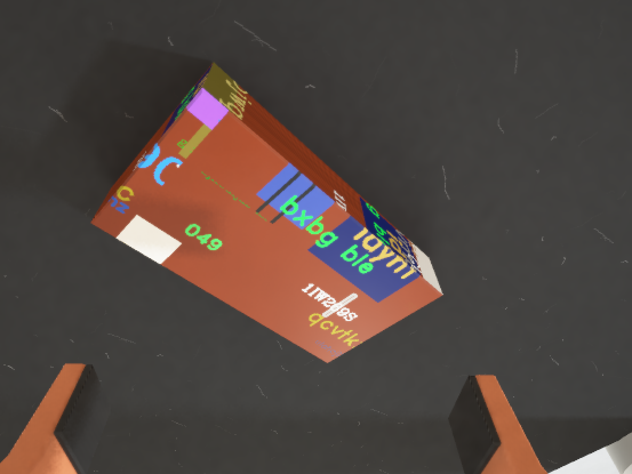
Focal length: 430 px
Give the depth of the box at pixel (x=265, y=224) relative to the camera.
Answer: 15 cm
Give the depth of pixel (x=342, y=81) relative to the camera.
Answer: 15 cm
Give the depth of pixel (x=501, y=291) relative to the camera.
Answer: 22 cm
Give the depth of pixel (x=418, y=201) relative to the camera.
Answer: 18 cm
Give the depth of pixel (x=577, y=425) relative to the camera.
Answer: 31 cm
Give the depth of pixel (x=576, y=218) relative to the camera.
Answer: 19 cm
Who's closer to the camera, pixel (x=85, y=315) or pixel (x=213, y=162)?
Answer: pixel (x=213, y=162)
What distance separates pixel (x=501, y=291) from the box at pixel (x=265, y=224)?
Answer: 13 cm
